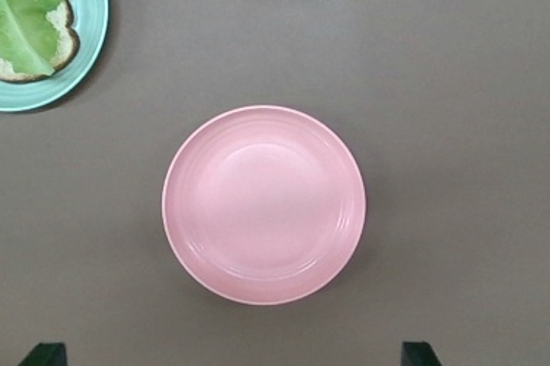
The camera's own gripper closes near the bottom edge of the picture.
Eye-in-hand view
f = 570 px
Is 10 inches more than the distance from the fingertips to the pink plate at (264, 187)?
No
